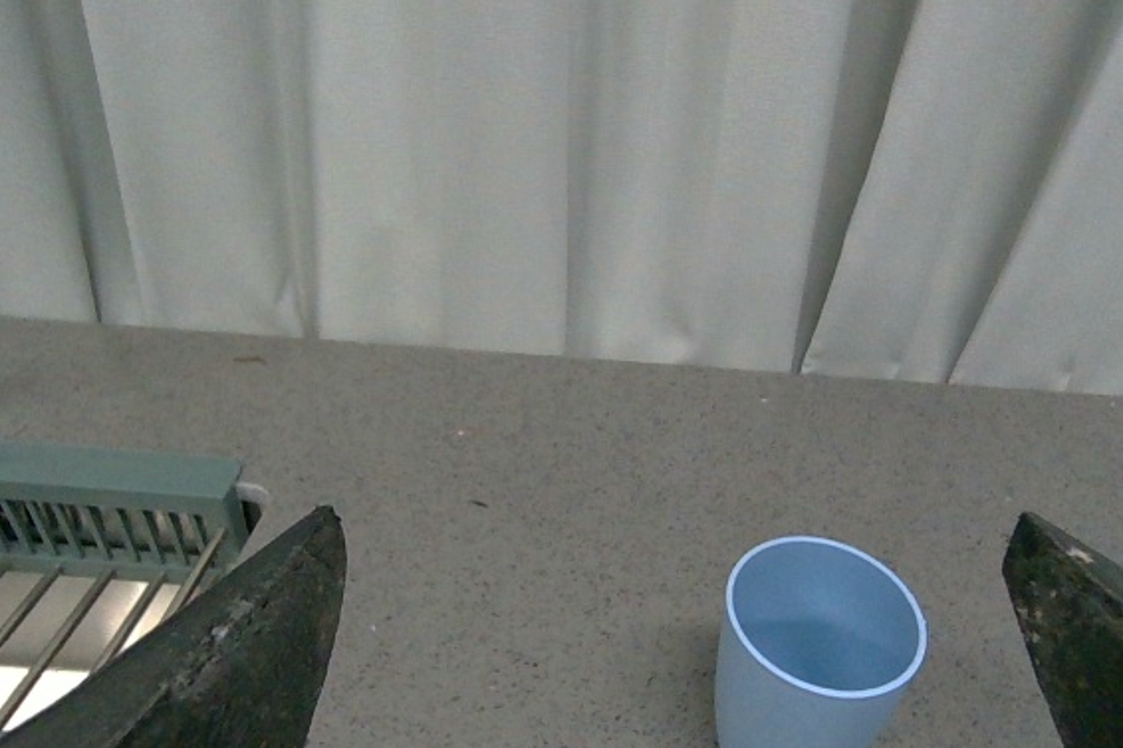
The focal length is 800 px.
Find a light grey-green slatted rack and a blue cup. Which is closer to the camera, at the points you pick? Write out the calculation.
Light grey-green slatted rack: pixel (92, 518), depth: about 47.0 cm
Blue cup: pixel (824, 635), depth: about 36.2 cm
Compare the depths: 36.2 < 47.0
Answer: blue cup
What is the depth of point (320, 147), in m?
0.56
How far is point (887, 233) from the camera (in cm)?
56.8
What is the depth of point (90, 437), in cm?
52.8
